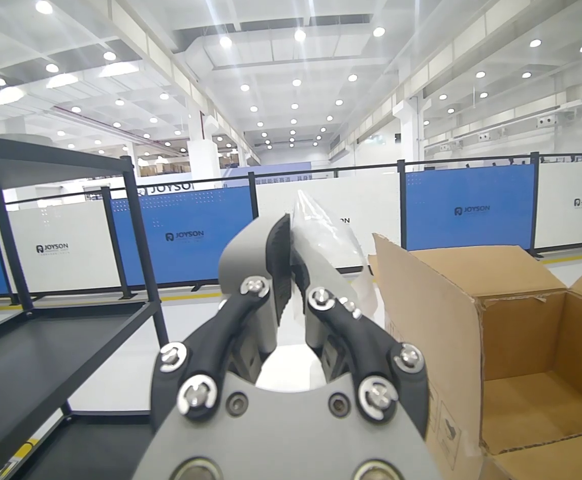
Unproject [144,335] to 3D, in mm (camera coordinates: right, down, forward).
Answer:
(-1104, 723, 1794)

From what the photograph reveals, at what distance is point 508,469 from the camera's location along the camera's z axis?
0.134m

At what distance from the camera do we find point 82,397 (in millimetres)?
1205

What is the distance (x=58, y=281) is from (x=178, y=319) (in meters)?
1.658

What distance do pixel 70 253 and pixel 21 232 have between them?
0.591m

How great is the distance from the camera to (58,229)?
2.363 metres

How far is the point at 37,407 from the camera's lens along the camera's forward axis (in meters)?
0.284

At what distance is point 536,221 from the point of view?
7.920 feet

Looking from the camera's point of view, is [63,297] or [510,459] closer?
[510,459]

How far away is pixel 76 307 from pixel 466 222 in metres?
2.999

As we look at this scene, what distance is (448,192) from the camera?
2385 mm

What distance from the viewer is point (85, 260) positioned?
2428 millimetres

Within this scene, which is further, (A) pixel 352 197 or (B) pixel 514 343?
(A) pixel 352 197

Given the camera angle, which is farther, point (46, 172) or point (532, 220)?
point (532, 220)

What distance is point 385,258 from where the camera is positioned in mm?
337

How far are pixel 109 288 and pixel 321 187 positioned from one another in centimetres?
244.0

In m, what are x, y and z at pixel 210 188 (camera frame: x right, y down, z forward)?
(-0.806, -0.519, 2.411)
